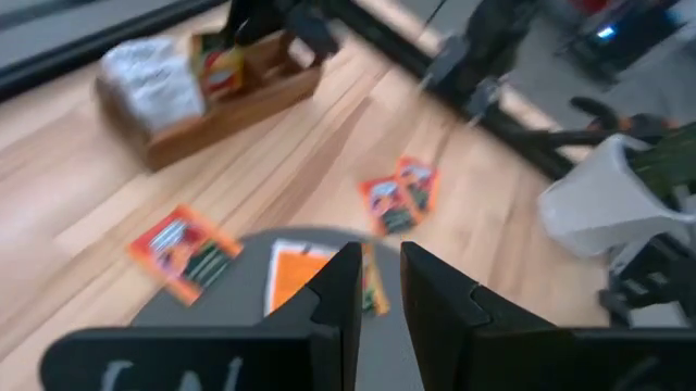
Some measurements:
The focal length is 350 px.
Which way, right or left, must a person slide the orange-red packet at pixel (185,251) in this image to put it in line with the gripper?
right
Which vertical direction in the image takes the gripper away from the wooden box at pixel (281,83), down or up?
down
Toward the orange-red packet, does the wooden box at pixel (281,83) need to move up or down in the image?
down
